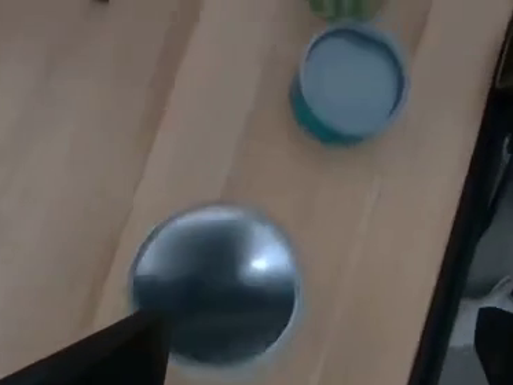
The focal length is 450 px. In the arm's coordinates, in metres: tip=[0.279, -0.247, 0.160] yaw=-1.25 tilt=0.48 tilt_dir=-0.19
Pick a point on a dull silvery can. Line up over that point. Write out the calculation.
Dull silvery can: pixel (215, 286)
Spot straight below the gripper: (274, 312)
Gap right in the image ≈ -0.023 m
Gap up in the image ≈ 0.011 m
Image right, in the arm's axes = (cos(yaw), sin(yaw)) = (cos(-1.25), sin(-1.25)) = (0.315, -0.949)
Image up, in the arm's axes = (-sin(yaw), cos(yaw)) = (0.949, 0.315)
Move = gap right * image right + gap up * image up = -0.023 * (0.315, -0.949) + 0.011 * (0.949, 0.315) = (0.003, 0.025) m
Goal = tip + move = (0.279, -0.247) + (0.003, 0.025) = (0.282, -0.222) m
Length of the move = sqrt(0.003^2 + 0.025^2) = 0.025 m
Already lined up (within 0.02 m)? 0.025 >= 0.02, so no
